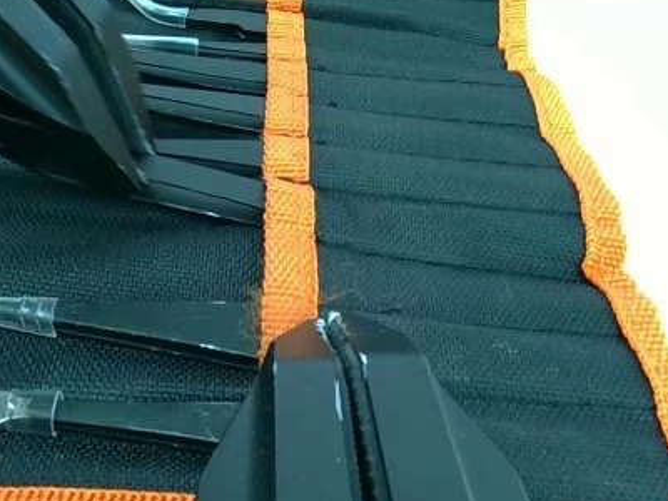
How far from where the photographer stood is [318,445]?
0.063 m

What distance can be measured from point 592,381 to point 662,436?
13 mm

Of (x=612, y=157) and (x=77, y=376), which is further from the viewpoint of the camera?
(x=612, y=157)

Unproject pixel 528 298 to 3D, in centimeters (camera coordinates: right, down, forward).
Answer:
(3.5, 0.9, 12.4)

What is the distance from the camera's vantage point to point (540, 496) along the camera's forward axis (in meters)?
0.095

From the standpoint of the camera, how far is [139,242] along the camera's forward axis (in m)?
0.120

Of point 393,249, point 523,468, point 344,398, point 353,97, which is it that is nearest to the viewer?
point 344,398

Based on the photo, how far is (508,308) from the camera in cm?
12.1

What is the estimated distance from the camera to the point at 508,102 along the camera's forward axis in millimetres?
169

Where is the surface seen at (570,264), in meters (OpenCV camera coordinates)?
(0.044, 0.003, 0.130)

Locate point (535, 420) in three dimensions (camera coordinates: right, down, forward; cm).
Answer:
(3.1, 2.6, 10.4)

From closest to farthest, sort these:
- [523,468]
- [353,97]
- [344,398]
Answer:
1. [344,398]
2. [523,468]
3. [353,97]

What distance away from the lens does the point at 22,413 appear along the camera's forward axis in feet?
0.301

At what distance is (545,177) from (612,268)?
0.027 m

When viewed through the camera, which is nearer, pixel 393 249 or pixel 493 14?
pixel 393 249

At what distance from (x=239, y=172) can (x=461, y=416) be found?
0.079 meters

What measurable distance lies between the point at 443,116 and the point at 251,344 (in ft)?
0.272

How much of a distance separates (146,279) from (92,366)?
0.068 feet

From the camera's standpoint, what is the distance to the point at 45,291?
108 mm

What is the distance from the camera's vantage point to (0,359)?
3.84 inches

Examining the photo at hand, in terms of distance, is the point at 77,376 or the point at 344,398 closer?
the point at 344,398

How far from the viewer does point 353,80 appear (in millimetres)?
167

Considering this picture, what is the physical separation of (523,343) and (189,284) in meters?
0.058
